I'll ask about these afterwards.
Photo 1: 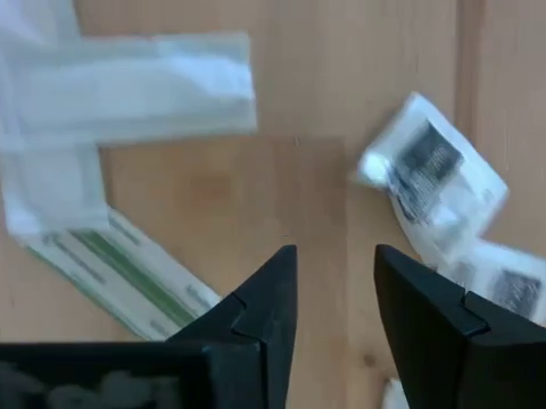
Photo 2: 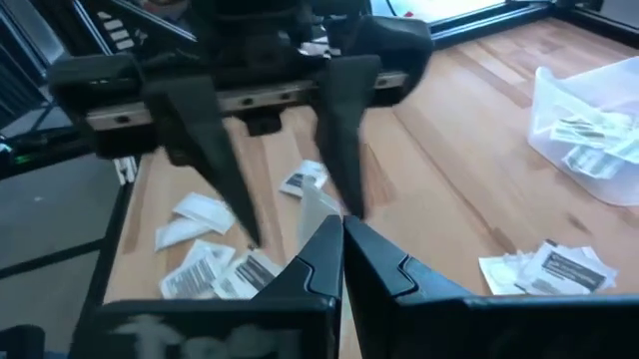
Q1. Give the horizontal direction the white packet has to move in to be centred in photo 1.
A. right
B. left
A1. B. left

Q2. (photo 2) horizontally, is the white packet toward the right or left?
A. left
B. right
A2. A. left

